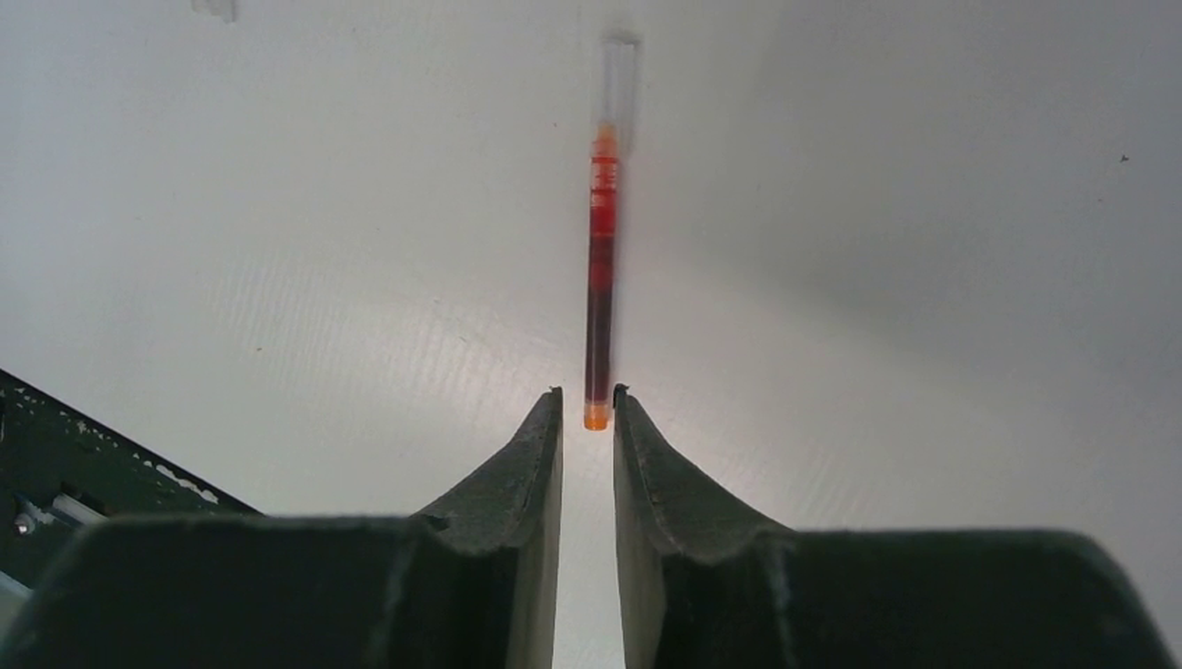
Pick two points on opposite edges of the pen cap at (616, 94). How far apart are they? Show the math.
Real span ≈ 3.3 cm
Edge pixels: (614, 131), (621, 38)
Span in pixels = sqrt((621 - 614)^2 + (131 - 38)^2) = 93 px
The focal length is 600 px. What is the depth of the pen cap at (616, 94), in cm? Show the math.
Depth = focal length * real span / span in pixels = 600 * 3.3 / 93 = 21.3 cm
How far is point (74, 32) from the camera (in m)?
0.270
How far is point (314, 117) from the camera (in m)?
0.250
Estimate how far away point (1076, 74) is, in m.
0.185
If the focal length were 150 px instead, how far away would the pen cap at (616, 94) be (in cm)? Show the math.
Depth = focal length * real span / span in pixels = 150 * 3.3 / 93 = 5.3 cm
